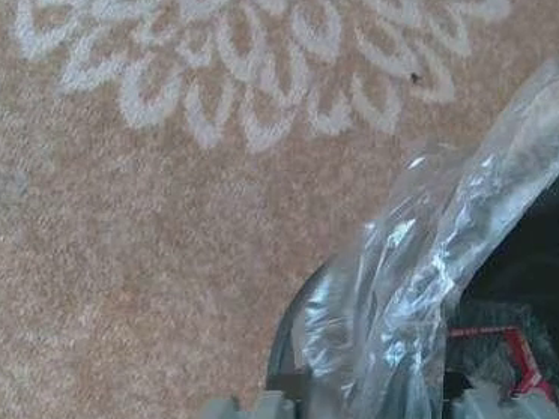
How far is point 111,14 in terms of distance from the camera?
0.45 metres

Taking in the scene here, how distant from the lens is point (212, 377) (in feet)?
1.30

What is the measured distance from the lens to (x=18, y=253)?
1.314 feet

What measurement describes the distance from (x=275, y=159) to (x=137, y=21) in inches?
5.59

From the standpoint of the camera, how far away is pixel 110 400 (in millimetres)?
386

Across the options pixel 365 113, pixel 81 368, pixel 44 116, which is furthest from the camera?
pixel 365 113

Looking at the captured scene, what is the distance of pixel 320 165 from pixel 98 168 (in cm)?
15.7

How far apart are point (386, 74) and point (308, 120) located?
0.253 ft

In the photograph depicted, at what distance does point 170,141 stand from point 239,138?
0.161ft

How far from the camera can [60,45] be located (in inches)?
17.25

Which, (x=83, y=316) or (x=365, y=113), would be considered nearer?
(x=83, y=316)

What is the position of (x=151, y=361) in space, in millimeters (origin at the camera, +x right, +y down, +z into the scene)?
(-85, 101, 395)

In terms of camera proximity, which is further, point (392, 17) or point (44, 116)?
point (392, 17)

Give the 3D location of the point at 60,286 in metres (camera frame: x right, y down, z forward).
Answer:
(-0.143, 0.051, 0.399)

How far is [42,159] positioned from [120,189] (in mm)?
55

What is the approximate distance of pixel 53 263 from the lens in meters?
0.40

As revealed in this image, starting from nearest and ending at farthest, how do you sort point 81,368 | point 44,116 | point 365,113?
point 81,368
point 44,116
point 365,113

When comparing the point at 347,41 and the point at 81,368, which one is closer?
the point at 81,368

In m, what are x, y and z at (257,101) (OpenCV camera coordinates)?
(-0.015, -0.079, 0.450)

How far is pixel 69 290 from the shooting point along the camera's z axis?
39.9cm

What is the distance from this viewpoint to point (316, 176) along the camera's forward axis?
0.44m

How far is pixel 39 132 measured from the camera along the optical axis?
1.383ft

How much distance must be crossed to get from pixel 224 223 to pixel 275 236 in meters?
0.04
